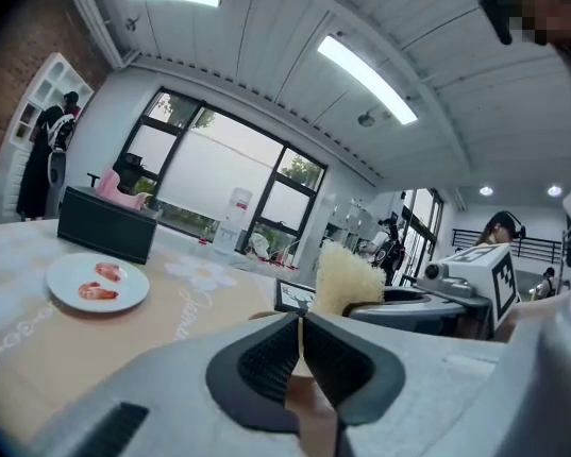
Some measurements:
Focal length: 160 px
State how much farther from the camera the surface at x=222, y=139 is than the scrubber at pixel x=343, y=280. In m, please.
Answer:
approx. 2.45 m
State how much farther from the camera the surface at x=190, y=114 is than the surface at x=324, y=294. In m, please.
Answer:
approx. 2.15 m
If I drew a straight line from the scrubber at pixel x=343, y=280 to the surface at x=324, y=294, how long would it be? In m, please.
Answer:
approx. 0.02 m
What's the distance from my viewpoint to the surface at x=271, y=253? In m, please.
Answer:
approx. 2.92 m
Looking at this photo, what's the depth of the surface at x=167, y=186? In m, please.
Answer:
approx. 2.36 m
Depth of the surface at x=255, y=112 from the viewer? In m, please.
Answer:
approx. 2.40 m
